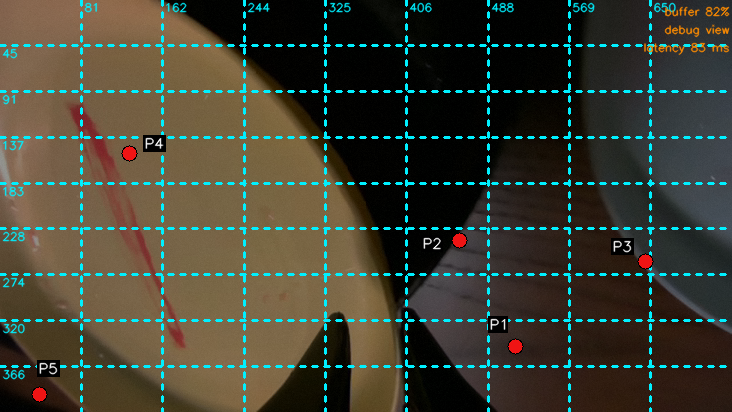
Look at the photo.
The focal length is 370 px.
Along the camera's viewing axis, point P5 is 27.3 cm out.
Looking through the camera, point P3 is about 10.5 cm away.
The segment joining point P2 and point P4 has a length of 10.7 cm.
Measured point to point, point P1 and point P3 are 5.4 cm apart.
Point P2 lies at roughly 12.0 cm from the camera.
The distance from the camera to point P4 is 11.3 cm.
